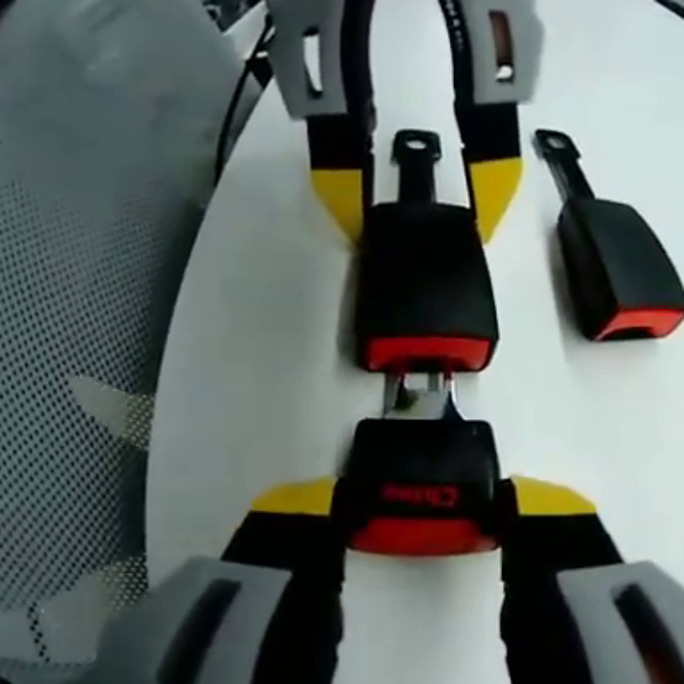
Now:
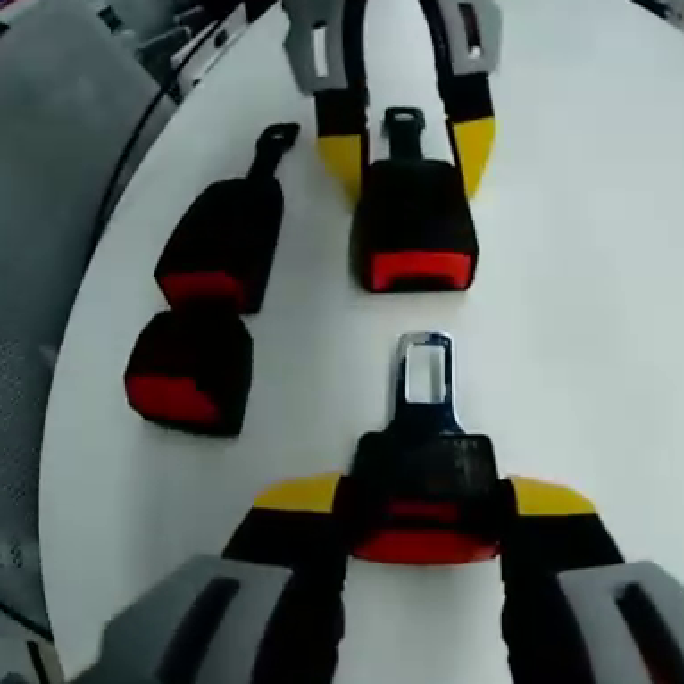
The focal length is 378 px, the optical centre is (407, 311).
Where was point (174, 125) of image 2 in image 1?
[269, 107]
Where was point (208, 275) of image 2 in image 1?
[444, 326]
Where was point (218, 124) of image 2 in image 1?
hidden
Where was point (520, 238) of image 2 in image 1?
hidden
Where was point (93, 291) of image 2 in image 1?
[202, 318]
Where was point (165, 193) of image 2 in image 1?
[287, 192]
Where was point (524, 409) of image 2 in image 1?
out of view
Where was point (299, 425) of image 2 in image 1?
hidden
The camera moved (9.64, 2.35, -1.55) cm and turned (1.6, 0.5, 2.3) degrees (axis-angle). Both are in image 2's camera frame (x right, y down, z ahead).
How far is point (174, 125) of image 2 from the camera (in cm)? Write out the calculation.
Same point in image 1: (269, 107)
Lens distortion: too large to triangulate
Depth: about 26.0 cm
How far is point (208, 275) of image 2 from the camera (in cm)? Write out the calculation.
Same point in image 1: (444, 326)
Lens distortion: too large to triangulate
Depth: about 14.4 cm
